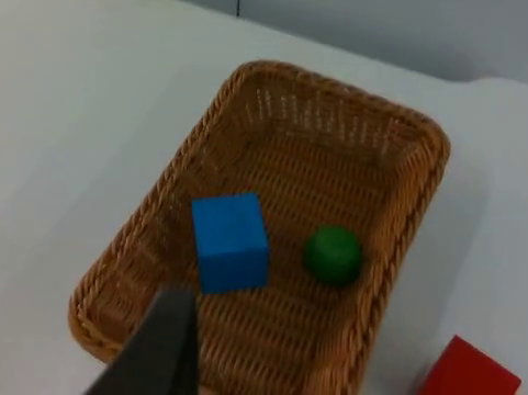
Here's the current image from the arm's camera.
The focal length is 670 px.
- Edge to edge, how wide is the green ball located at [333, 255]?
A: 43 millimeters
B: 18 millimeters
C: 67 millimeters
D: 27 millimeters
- A
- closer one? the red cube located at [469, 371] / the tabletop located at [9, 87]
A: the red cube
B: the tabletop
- A
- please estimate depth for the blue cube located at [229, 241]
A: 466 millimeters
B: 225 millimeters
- A
